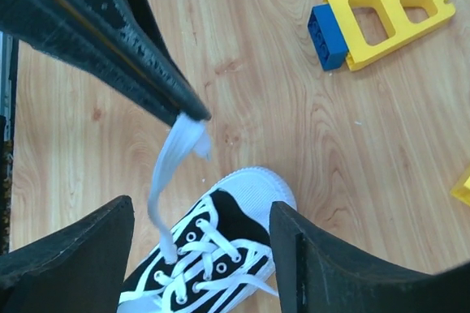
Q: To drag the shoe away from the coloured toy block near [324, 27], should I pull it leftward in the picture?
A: Yes
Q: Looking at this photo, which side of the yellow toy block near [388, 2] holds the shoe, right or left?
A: Left
